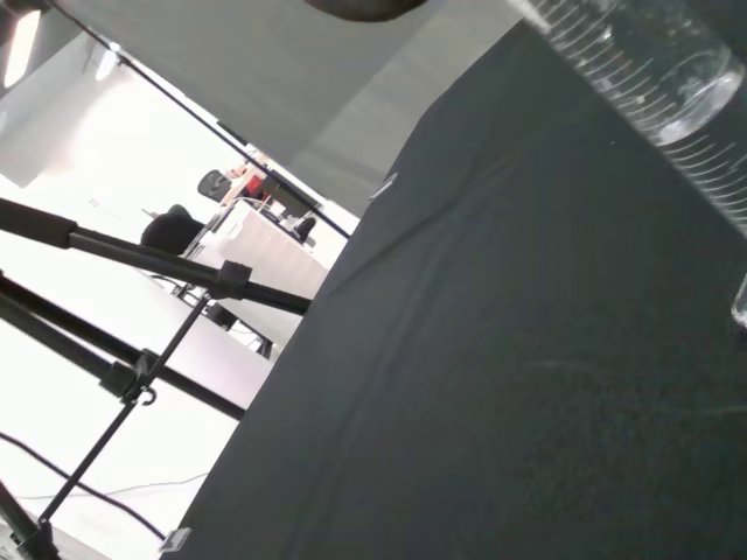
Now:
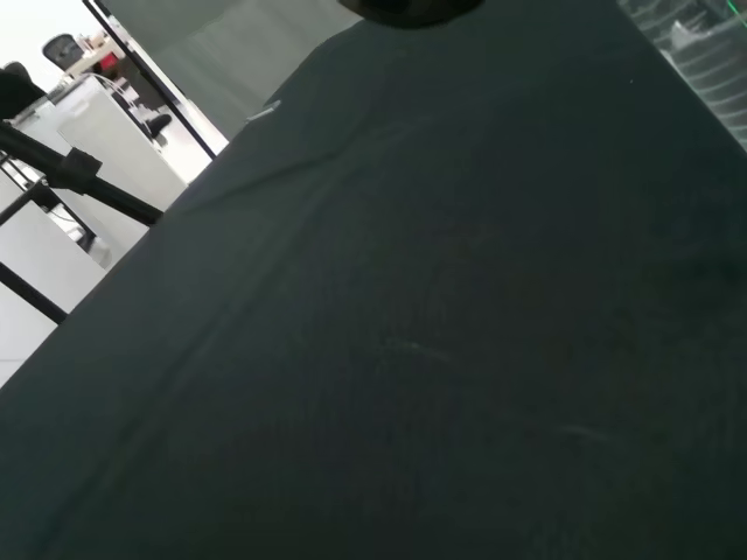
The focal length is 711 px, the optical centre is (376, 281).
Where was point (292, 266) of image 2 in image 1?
[430, 315]
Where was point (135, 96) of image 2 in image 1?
[282, 209]
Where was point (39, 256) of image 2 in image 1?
[225, 370]
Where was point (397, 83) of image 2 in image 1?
[500, 121]
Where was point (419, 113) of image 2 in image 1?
[525, 142]
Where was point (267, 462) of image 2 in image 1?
[436, 502]
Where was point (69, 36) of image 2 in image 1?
[217, 171]
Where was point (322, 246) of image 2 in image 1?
[454, 289]
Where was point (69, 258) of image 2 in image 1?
[249, 365]
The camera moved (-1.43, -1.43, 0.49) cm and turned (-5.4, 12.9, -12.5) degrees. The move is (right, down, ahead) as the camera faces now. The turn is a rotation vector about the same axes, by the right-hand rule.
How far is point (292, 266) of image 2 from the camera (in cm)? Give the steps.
Same point in image 1: (430, 315)
Lens distortion: small
Corrected for the turn = (430, 315) rotated by (5.4, -12.9, 12.5) degrees = (269, 242)
Shift in y = 242 - 266 = -24 px
Pixels from centre = 242 - 281 = -39 px
Depth = (focal length * move down - pixels from centre * move ahead) / shift = (711 * (-1.43) - (-39) * 0.49) / (-24) = (-1016.73 - (-19.11)) / (-24) = -997.62 / (-24) = 41.6 cm
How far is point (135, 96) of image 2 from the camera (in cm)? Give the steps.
Same point in image 1: (282, 209)
Lens distortion: small
Corrected for the turn = (282, 209) rotated by (5.4, -12.9, 12.5) degrees = (137, 96)
Shift in x = 137 - 135 = 2 px, too small to triangulate
Depth ≈ 487.6 cm
